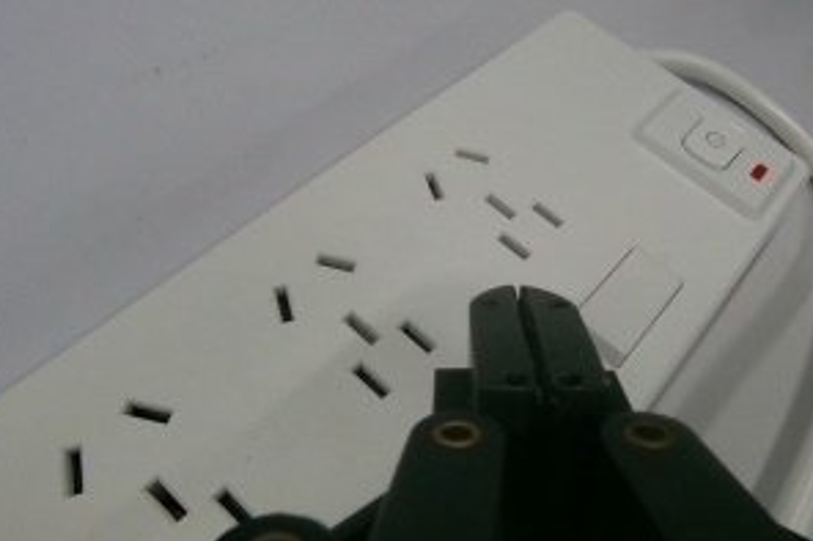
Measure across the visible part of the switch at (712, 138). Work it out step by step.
Physical span ≈ 1.2 cm
Edges: (698, 127), (734, 157)
Span in the image = √((734 - 698)² + (157 - 127)²) = 47 px
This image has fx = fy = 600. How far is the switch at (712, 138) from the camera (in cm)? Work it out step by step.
Distance from the camera = focal length × physical span / span in the image = 600 × 1.2 / 47 = 15.3 cm
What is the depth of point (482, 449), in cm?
6.9
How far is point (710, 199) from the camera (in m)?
0.15
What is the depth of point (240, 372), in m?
0.11
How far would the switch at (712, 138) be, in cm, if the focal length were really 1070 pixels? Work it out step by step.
Distance from the camera = focal length × physical span / span in the image = 1070 × 1.2 / 47 = 27.3 cm
